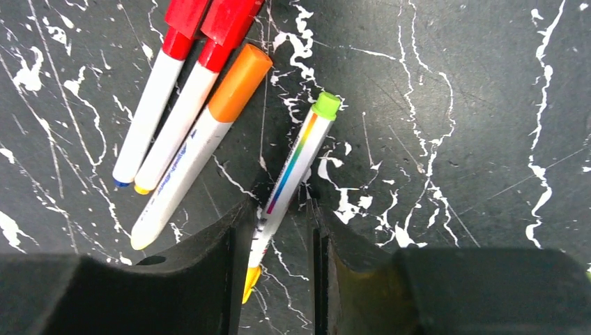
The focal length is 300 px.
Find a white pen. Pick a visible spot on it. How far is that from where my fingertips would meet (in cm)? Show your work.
Where the fingertips would meet: at (279, 205), depth ≈ 14.9 cm
White pen: at (253, 63), depth ≈ 11.1 cm
Ahead = object depth - fingertip depth = 11.1 - 14.9 = -3.8 cm
Right of the fingertips ≈ -0.7 cm
Down from the fingertips ≈ -5.7 cm
Distance = √(ahead² + right² + down²) = √((-3.8)² + (-0.7)² + (-5.7)²) = 6.9 cm
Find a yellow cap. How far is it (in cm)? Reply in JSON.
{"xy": [255, 271], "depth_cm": 16.9}
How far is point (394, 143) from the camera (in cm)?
13.2
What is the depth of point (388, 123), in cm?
12.8
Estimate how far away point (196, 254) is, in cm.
8.0
